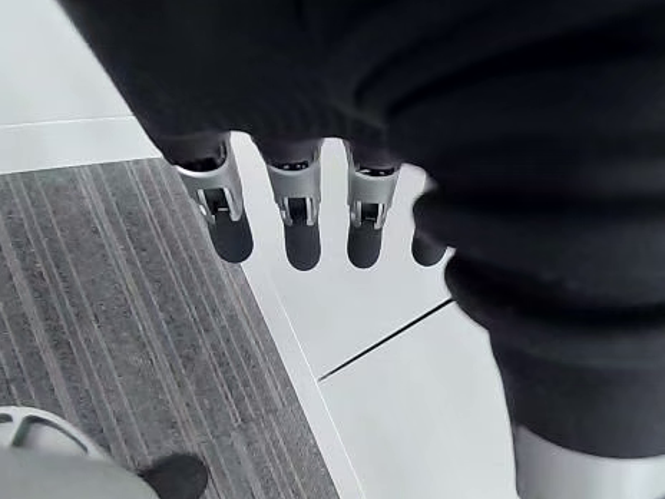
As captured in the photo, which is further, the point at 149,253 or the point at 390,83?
the point at 149,253

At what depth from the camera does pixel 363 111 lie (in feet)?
0.215

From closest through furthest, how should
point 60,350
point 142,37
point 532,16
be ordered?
point 532,16 → point 142,37 → point 60,350

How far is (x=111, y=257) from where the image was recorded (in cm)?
60.2

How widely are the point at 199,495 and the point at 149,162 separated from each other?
1.488 ft

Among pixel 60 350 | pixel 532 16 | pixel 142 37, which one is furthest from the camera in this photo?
pixel 60 350

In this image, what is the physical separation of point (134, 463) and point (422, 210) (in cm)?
57.8

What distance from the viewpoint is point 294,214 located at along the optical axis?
0.600 ft

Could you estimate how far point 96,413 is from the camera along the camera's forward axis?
526mm

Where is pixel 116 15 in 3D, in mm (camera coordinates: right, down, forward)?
(-29, -32, 69)

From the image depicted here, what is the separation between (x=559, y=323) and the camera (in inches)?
1.97

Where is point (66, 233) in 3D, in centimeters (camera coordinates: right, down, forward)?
(-32.6, -1.7, 59.5)

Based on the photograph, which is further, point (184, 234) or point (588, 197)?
point (184, 234)

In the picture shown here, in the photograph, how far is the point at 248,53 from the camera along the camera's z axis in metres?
0.068

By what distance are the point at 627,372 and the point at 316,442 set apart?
0.615 meters

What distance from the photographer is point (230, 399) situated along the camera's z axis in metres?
0.586

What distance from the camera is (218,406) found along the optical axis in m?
0.578

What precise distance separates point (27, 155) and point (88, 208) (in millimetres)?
91

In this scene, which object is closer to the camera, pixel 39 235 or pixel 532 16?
pixel 532 16

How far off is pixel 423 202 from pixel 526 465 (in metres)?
0.045

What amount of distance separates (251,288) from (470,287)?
0.610 metres

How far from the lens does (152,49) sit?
73 millimetres

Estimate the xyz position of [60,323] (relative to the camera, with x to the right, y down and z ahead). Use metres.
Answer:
(-0.316, 0.090, 0.551)
